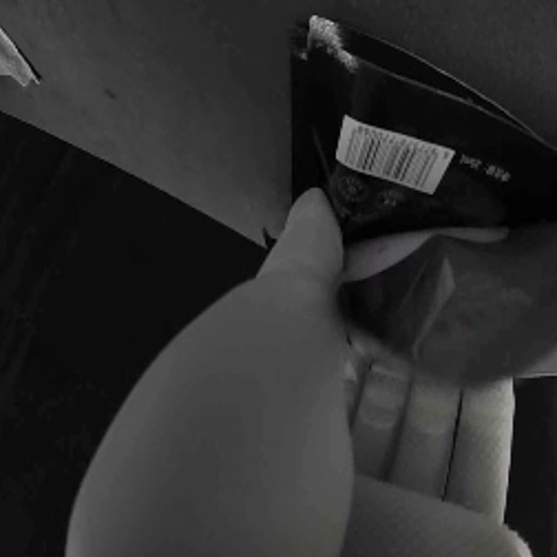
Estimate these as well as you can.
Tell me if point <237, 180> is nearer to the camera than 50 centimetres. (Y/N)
Y.
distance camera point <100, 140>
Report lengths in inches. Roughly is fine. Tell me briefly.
From where the picture was taken, point <100, 140> is about 11 inches away.
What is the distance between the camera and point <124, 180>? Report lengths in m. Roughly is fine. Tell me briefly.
The distance between the lens and point <124, 180> is 0.69 metres.
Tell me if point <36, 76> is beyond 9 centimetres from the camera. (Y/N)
Y.
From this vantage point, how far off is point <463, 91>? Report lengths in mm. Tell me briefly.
From the viewpoint of this photo, point <463, 91> is 78 millimetres away.
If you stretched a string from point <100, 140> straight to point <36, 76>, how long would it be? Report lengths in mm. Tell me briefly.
Taking depth into account, point <100, 140> and point <36, 76> are 91 millimetres apart.
